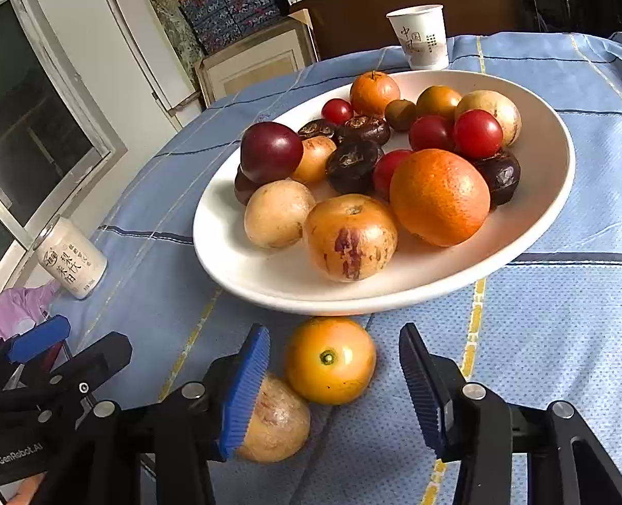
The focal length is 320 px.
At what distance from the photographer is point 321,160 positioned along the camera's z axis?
21.2cm

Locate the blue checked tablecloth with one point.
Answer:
(616,337)

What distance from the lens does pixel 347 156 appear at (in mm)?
199

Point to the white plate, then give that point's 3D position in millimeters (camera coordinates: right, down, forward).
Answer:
[552, 189], at (111, -30, 113)

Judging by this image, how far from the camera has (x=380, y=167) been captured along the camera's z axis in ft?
0.55

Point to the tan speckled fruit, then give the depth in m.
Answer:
[277, 424], 0.107 m

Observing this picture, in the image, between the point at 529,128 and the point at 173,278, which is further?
the point at 173,278

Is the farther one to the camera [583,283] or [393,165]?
[393,165]

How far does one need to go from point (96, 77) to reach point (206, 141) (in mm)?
1104

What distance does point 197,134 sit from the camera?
50.8cm

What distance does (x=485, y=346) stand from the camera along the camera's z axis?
0.12m

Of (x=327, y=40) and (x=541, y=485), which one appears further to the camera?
(x=327, y=40)

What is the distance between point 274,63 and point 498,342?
137.2cm

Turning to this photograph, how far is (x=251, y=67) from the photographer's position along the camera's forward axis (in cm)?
121.8

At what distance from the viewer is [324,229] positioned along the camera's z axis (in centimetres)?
13.5

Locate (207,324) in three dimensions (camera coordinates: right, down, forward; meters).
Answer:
(-0.067, 0.046, 0.193)

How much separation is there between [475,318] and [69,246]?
1.225 ft

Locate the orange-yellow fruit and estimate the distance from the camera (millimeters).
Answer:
(331, 360), 106 millimeters

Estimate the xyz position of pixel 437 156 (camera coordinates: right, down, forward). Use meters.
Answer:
(0.054, -0.041, 0.124)

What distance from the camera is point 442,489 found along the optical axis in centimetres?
8.6

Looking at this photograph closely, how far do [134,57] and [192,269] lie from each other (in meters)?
1.46
